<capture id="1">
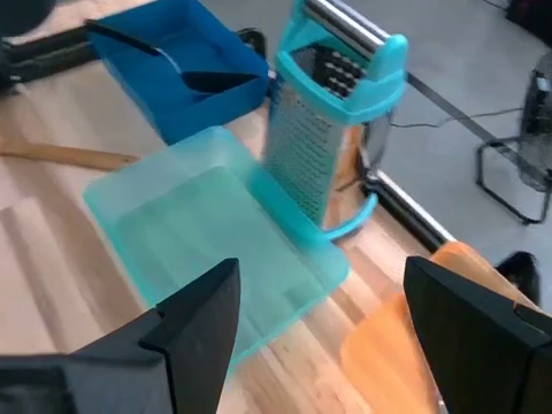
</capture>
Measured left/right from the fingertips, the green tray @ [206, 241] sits 11.9 cm to the left.
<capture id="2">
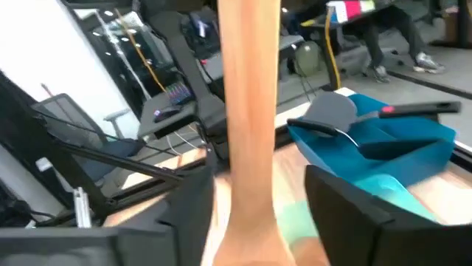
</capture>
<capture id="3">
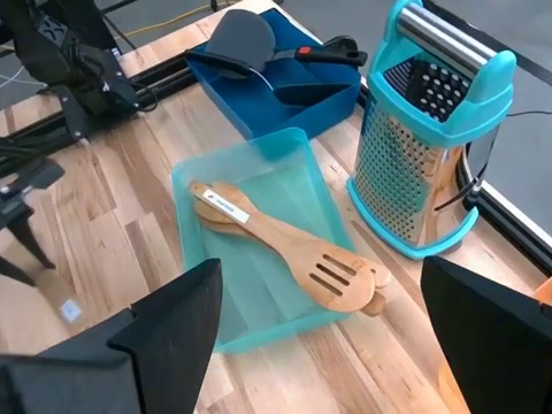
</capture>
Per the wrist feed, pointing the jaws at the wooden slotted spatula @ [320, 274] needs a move down.
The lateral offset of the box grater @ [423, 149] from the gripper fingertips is 10.2 cm to the right.
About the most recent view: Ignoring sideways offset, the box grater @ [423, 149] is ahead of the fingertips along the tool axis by 22.5 cm.
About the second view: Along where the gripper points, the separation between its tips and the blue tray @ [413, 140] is 23.7 cm.
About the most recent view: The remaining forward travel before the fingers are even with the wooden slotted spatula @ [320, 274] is 23.5 cm.
